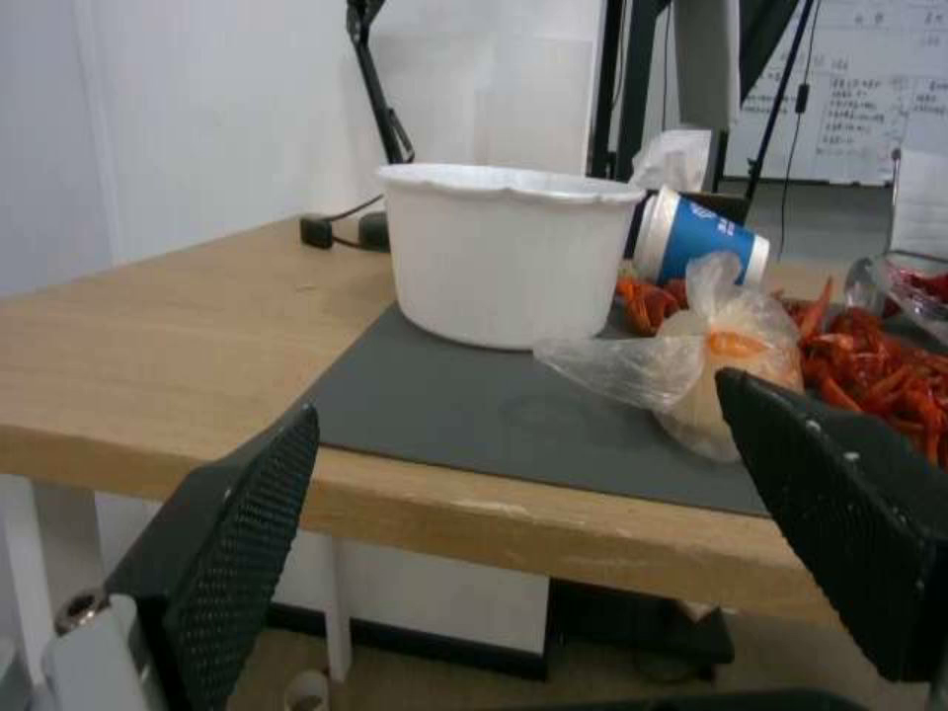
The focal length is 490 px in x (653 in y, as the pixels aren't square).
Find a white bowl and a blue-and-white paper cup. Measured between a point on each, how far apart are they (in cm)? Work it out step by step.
White bowl: pixel (505, 253), depth ≈ 33.5 cm
Blue-and-white paper cup: pixel (695, 238), depth ≈ 49.7 cm
Offset across the image ≈ 21.1 cm
Depth offset = 49.7 - 33.5 = 16.2 cm
Straight-line distance = √(offset across the image² + depth offset²) = √(21.1² + 16.2²) = 26.6 cm
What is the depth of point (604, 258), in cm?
36.2
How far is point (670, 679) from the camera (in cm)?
109.9
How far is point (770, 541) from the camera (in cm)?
20.8
